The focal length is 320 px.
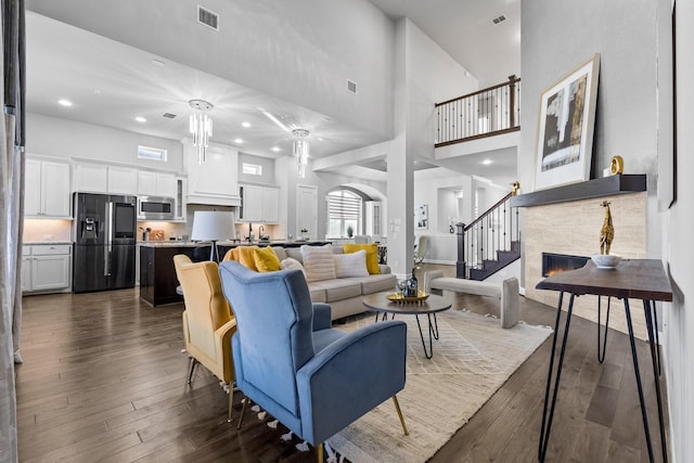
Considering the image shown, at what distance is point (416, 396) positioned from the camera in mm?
2186

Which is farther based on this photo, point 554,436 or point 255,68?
point 255,68

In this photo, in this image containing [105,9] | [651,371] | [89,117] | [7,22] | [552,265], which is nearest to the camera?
[7,22]

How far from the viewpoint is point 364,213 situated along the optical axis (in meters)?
12.4

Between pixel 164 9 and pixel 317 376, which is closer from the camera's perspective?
pixel 317 376

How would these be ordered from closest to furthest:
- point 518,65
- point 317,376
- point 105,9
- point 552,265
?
point 317,376
point 105,9
point 552,265
point 518,65

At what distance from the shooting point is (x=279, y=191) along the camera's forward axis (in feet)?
29.8

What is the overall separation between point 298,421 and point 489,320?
10.6 feet

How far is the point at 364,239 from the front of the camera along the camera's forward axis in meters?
10.1

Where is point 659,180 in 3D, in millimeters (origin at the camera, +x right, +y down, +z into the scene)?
(1316, -214, 1355)

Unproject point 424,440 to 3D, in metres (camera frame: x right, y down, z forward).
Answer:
(0.41, 1.11, 1.72)

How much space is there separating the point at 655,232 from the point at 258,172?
26.7 ft

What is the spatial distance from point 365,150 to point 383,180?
404 centimetres

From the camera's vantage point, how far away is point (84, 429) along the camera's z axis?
1839mm

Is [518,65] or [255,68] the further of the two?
[518,65]

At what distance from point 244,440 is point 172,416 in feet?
1.80

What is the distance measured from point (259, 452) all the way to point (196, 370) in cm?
126

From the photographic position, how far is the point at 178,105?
547cm

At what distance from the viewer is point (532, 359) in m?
2.81

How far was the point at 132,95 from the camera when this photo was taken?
16.7ft

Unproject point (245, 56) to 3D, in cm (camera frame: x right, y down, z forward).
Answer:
(-149, -256, 473)

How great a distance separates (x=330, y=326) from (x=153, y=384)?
4.56 feet

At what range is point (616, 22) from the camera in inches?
145
